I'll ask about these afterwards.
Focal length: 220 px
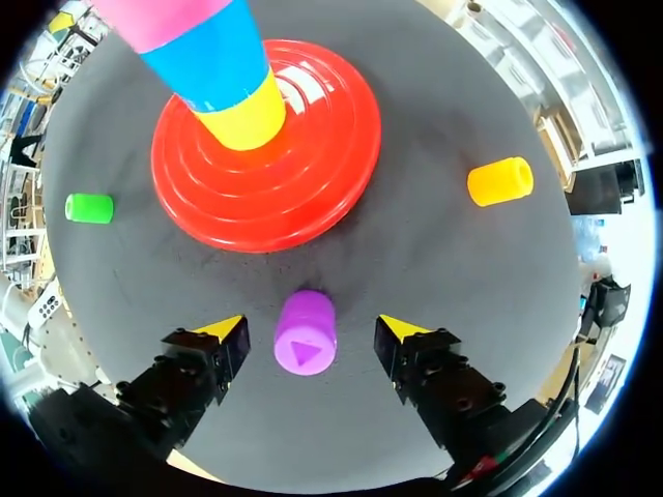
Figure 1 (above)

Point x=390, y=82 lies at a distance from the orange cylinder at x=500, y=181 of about 11.7 centimetres.
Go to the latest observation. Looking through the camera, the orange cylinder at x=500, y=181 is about 10.7 centimetres away.
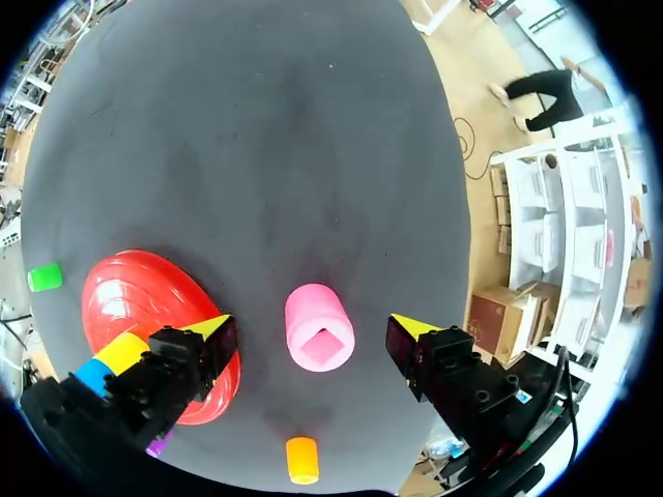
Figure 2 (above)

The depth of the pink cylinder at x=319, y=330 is 10.1 centimetres.
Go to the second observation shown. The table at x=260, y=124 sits 14.0 centimetres from the camera.
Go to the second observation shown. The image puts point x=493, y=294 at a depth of 93.2 centimetres.
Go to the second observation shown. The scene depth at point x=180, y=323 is 12.1 centimetres.
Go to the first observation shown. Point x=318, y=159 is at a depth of 12.3 centimetres.
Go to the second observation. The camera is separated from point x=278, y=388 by 15.6 centimetres.
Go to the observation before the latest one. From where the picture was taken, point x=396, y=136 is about 14.4 centimetres away.
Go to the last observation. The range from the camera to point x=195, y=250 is 14.2 centimetres.
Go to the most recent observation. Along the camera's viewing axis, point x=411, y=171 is 15.3 centimetres out.
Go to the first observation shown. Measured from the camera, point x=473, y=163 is 14.4 centimetres away.
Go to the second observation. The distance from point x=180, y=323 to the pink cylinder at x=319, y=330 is 9.8 centimetres.
